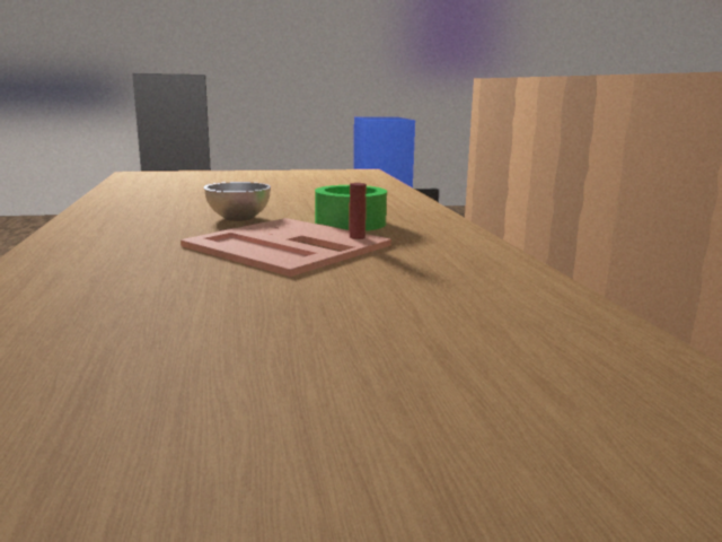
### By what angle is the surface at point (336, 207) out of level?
approximately 90°

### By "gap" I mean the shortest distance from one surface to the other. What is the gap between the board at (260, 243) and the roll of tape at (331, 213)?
approximately 1.2cm

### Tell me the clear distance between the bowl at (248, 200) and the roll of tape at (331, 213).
approximately 6.8cm

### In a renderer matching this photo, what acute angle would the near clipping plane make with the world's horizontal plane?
approximately 73°

